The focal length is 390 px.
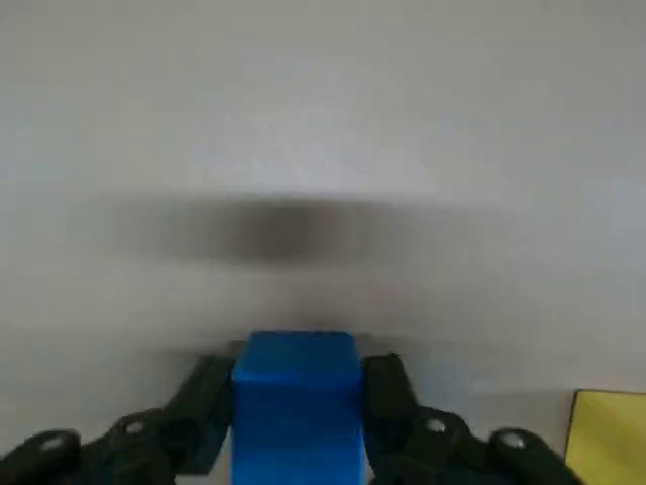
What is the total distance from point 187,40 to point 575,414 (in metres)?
0.257

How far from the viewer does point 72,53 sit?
6.60 inches

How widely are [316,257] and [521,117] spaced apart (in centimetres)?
11.4

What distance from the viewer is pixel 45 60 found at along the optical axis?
0.167m

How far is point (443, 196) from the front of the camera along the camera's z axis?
182mm

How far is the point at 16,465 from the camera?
0.082m

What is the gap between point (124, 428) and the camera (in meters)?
0.096

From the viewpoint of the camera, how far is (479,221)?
0.604 feet

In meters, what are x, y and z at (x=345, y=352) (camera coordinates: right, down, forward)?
(0.008, 0.043, 0.160)

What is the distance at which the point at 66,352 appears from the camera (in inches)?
7.24

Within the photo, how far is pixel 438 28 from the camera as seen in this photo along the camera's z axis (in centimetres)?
17.2

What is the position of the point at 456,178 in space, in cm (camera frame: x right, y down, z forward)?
(6.1, -3.2, 18.1)

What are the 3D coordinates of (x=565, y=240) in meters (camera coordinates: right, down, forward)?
(0.116, -0.003, 0.187)

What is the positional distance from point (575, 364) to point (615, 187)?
0.089m

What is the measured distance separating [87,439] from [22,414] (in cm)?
3.2

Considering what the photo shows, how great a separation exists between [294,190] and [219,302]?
6.3 cm

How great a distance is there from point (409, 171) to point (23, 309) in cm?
19.1

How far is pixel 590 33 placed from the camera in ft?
0.575
